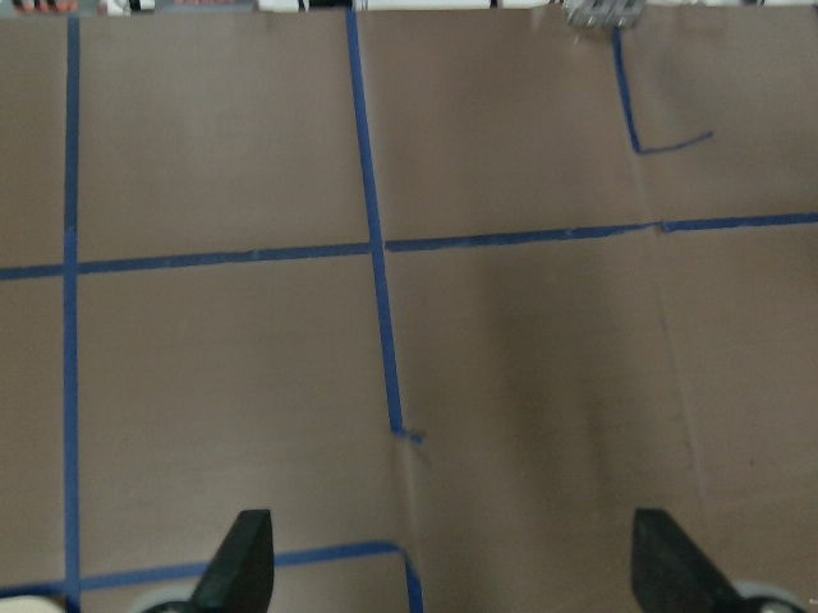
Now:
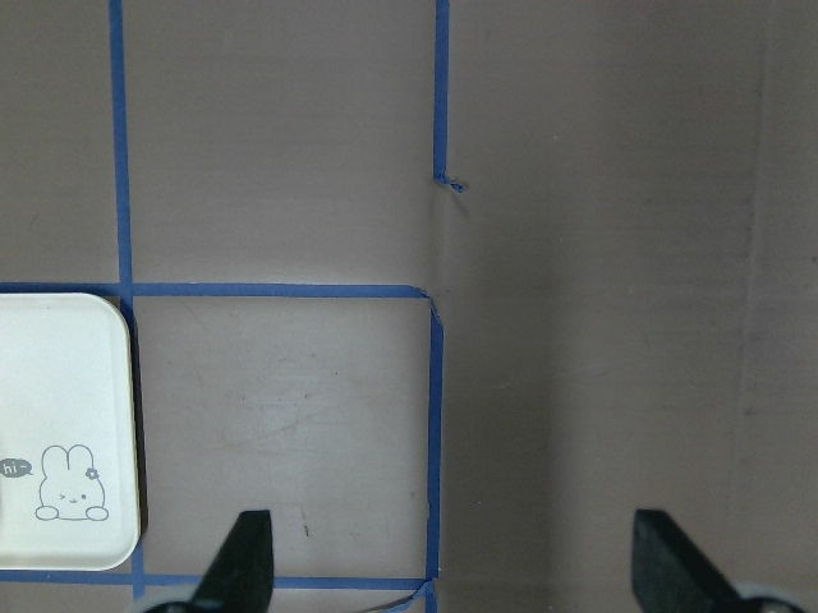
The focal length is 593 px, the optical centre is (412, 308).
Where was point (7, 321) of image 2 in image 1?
out of view
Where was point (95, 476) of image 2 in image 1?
out of view
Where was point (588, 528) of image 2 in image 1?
out of view
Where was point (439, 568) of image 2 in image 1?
out of view
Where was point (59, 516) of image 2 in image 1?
out of view
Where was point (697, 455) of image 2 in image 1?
hidden
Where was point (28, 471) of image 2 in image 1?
out of view
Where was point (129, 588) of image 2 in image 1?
out of view
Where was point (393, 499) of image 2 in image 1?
out of view
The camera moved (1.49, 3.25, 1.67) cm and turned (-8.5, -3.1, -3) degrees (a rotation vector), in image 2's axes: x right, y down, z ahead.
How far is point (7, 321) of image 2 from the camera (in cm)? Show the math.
Same point in image 1: out of view, so can't triangulate
Estimated depth ≈ 46.2 cm
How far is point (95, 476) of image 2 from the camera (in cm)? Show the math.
Same point in image 1: out of view, so can't triangulate
Estimated depth ≈ 47.7 cm
